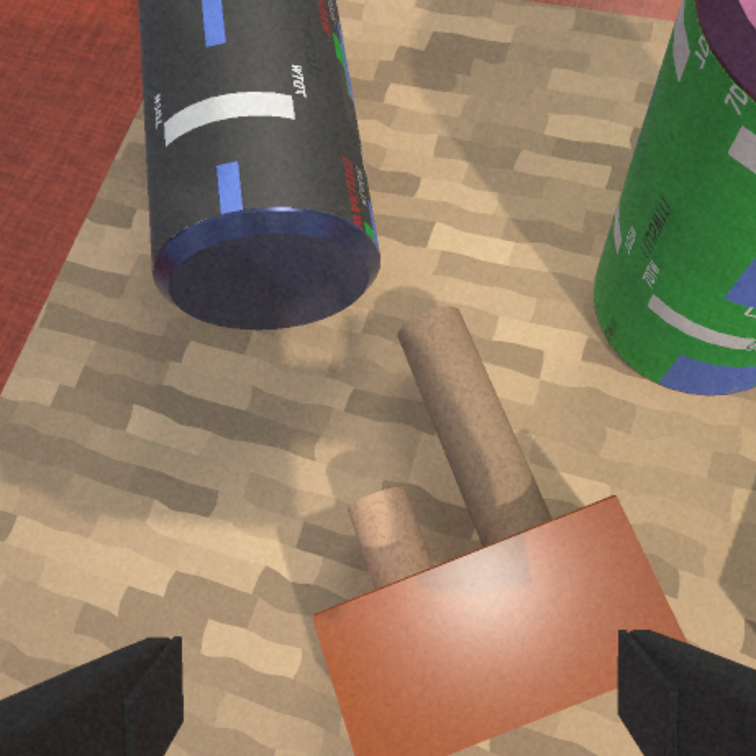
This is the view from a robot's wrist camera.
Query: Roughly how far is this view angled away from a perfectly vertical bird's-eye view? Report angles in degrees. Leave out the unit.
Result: 21
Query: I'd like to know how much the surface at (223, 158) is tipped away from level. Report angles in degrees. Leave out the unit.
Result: 1
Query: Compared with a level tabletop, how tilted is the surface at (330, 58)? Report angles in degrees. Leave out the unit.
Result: 65
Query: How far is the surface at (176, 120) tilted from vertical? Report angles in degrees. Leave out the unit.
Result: 66
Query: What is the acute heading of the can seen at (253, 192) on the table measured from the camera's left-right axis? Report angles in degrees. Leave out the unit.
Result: 81
